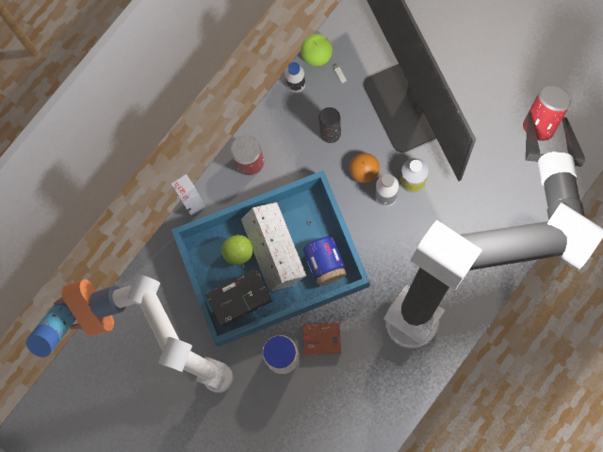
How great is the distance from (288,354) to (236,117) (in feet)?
3.715

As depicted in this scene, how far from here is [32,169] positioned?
2763 millimetres

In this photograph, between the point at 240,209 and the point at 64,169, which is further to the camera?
the point at 64,169

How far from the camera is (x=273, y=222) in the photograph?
2646 mm

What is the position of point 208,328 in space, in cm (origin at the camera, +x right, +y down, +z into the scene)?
(-22.2, 24.4, 260.1)

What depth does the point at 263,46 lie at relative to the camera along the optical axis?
3.493 meters

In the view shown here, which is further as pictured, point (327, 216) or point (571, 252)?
point (327, 216)

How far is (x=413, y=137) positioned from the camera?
9.023 ft

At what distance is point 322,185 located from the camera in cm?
270.5

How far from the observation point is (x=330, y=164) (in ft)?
9.040

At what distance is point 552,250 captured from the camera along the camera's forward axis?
2.198 meters

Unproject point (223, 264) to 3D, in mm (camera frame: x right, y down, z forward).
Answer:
(-193, 95, 2708)

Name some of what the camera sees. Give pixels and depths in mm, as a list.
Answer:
- bottle (414, 175): 2621 mm

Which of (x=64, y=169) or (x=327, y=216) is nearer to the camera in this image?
(x=327, y=216)

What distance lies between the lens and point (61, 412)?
2.647 meters

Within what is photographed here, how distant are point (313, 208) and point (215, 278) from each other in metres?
0.300

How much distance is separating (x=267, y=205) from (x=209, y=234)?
0.177 m

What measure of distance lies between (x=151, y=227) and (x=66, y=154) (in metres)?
0.553
